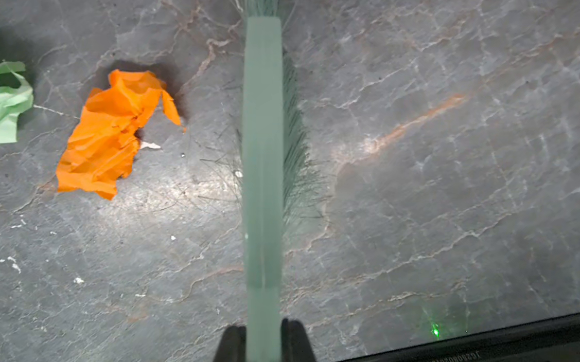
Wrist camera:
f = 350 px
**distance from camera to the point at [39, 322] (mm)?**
231 millimeters.

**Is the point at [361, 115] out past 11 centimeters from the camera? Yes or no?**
Yes

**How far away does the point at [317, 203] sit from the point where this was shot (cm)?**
Close to 21.0 centimeters.

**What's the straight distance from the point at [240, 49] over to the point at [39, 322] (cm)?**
That's roughly 22.0 centimeters.

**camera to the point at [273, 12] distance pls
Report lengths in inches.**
Somewhere near 6.3 inches.

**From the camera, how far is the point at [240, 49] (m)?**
Roughly 0.166 meters.

